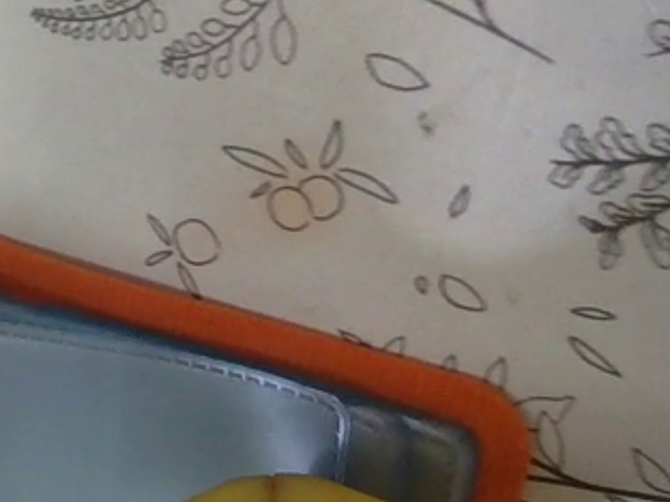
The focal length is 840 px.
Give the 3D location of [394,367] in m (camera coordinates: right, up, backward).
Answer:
(0.006, -0.012, -0.092)

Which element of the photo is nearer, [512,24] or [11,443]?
[512,24]

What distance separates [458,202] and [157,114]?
3.5 cm

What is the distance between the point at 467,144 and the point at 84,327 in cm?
4.9

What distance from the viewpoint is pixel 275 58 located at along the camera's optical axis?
88mm

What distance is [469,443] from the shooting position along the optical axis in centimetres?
9.1

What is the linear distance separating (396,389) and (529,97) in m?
0.034

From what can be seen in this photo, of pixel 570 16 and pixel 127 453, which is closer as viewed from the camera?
pixel 570 16

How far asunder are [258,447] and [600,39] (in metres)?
0.055

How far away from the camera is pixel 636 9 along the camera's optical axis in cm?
7.6

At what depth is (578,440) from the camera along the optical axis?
8.9 centimetres

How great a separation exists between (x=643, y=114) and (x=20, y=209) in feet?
0.241

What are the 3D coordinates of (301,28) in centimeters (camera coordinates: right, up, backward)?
(-0.4, 2.3, -8.6)

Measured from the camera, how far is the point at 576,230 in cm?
8.3

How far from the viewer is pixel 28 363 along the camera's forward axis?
0.098 metres

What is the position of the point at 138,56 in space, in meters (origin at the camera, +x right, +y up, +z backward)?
(-0.022, 0.022, -0.093)

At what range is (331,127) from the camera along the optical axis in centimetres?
8.8

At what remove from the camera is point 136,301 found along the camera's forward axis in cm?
10.0

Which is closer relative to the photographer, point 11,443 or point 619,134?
point 619,134

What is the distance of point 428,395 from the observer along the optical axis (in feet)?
0.299
